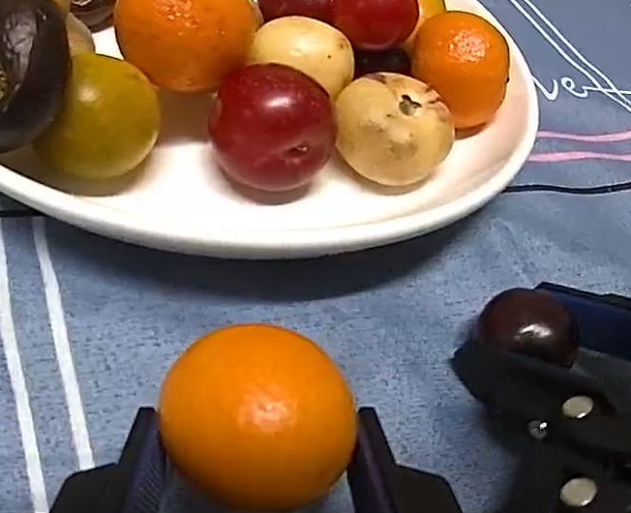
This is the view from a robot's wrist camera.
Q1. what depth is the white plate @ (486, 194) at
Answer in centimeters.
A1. Estimated at 17.3 centimeters.

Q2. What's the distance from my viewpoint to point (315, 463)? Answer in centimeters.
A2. Maybe 10.0 centimeters.

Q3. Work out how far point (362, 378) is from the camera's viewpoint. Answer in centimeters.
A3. Estimated at 16.3 centimeters.

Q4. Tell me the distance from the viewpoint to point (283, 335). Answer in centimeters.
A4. 11.2 centimeters from the camera.

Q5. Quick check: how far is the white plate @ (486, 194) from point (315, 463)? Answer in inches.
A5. The distance is about 4.1 inches.

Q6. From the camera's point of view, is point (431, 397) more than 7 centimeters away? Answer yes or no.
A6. yes

